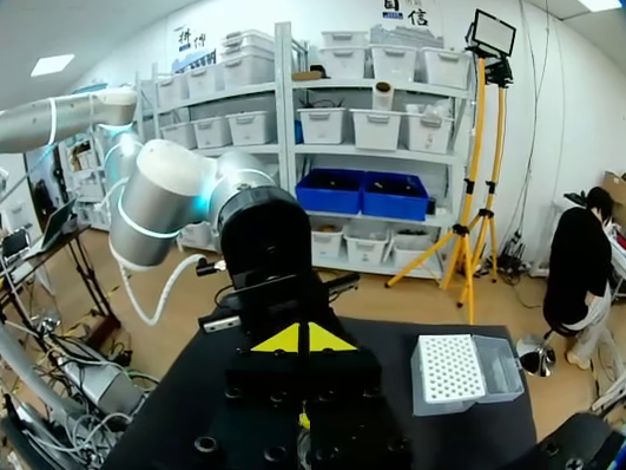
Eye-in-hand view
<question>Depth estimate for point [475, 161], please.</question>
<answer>1.15 m.</answer>
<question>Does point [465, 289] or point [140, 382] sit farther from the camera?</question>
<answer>Point [465, 289].</answer>
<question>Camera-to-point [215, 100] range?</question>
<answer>1.92 m.</answer>
